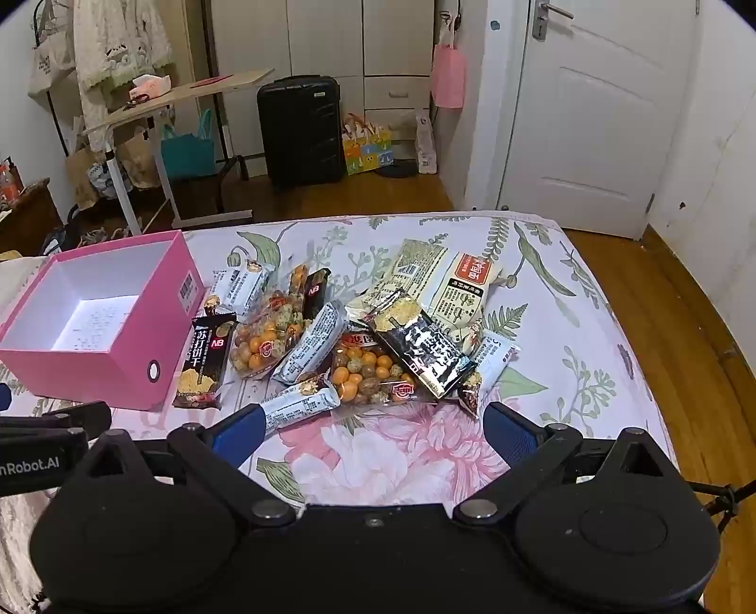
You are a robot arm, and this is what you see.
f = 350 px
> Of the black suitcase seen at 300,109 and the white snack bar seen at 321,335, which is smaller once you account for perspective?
The white snack bar.
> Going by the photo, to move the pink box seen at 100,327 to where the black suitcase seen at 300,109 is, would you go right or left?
Right.
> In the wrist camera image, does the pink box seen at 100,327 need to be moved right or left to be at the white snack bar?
Right.
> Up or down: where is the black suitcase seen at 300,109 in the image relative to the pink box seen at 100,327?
Up.
